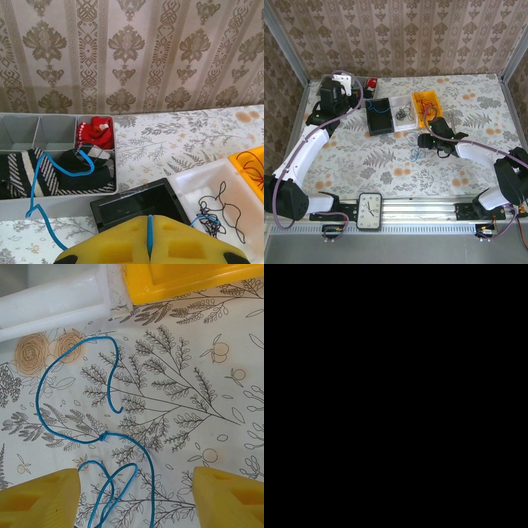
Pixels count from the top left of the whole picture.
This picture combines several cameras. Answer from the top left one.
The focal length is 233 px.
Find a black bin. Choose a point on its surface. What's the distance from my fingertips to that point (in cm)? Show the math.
Where the fingertips would meet: pixel (150, 228), depth ~ 9.4 cm
Black bin: pixel (132, 208), depth ~ 37.0 cm
Forward = object depth - fingertip depth = 37.0 - 9.4 = 27.6 cm
Right of the fingertips ~ -2.4 cm
Down from the fingertips ~ 7.0 cm
Total distance = sqrt(forward**2 + right**2 + down**2) = sqrt(27.6**2 + (-2.4)**2 + 7.0**2) = 28.6 cm
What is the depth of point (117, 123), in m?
0.52
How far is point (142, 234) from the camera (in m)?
0.08
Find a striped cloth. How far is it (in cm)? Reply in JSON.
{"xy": [12, 173], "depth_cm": 31.0}
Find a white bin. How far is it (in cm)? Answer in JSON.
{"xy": [203, 172], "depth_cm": 38.2}
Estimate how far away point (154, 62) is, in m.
0.48
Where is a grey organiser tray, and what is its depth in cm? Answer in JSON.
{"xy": [18, 125], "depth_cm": 38.8}
